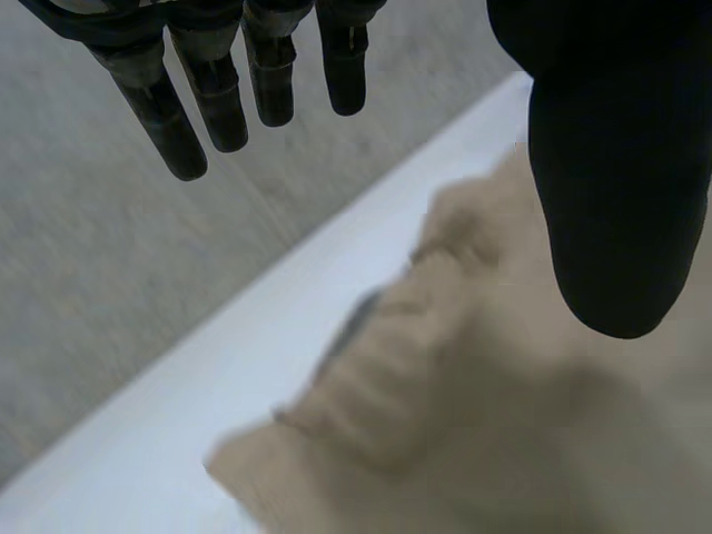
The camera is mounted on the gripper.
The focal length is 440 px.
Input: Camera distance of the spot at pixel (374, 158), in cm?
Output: approximately 78.3 cm
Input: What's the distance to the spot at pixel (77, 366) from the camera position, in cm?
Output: approximately 62.3 cm
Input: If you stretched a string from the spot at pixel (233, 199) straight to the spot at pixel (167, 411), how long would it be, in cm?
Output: approximately 32.9 cm
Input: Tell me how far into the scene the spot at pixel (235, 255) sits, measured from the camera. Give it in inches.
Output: approximately 27.5 in
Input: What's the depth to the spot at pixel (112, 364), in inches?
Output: approximately 25.3 in
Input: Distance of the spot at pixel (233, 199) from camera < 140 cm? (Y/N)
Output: Y
